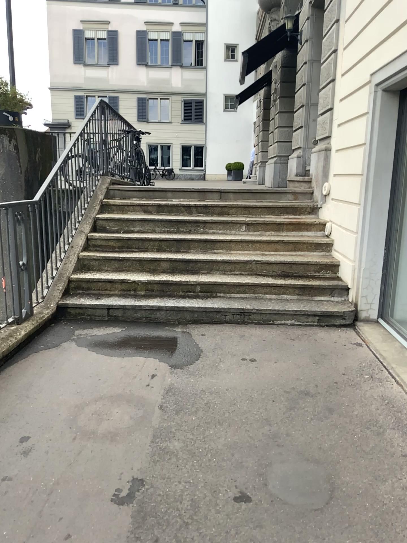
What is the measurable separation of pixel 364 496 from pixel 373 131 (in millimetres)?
3120

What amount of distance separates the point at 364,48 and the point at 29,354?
3976 millimetres

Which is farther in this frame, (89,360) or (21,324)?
(21,324)

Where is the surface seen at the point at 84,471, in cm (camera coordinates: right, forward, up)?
(-55, 211, -96)

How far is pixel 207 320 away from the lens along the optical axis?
425 centimetres

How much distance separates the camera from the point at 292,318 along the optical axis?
4.30m

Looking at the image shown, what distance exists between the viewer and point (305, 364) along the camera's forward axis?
10.9ft

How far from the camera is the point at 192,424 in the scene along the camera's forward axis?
8.27 feet

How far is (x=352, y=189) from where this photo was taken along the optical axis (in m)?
4.54

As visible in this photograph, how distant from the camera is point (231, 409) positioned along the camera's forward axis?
2688 mm

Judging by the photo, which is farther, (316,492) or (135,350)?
(135,350)

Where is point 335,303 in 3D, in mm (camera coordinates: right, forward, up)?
(1255, 4270, -358)

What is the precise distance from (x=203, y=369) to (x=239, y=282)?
151cm

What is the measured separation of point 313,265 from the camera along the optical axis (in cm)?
490

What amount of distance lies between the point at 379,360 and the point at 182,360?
1482 millimetres

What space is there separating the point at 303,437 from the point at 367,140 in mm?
2846

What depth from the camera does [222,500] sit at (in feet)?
6.36

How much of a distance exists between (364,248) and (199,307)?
165 centimetres

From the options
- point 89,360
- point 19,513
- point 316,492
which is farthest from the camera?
point 89,360

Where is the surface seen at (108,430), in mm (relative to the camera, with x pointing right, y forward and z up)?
(-515, 2453, -899)

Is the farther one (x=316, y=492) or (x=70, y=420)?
(x=70, y=420)

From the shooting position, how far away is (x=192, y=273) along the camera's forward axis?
483 cm

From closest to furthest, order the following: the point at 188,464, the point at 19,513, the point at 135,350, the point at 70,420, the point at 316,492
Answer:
the point at 19,513
the point at 316,492
the point at 188,464
the point at 70,420
the point at 135,350
